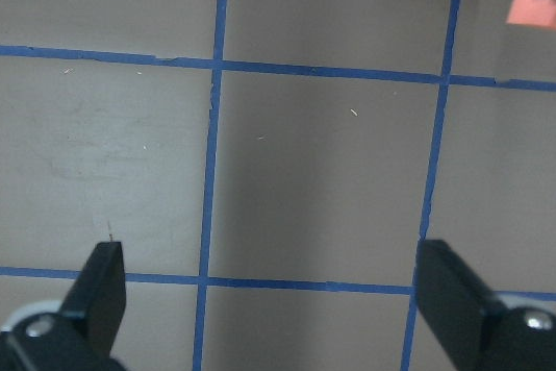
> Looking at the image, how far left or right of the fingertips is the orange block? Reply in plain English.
208 millimetres to the right.
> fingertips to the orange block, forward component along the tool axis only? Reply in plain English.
Close to 231 millimetres.
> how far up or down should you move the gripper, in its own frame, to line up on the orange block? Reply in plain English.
85 millimetres up in the wrist view.
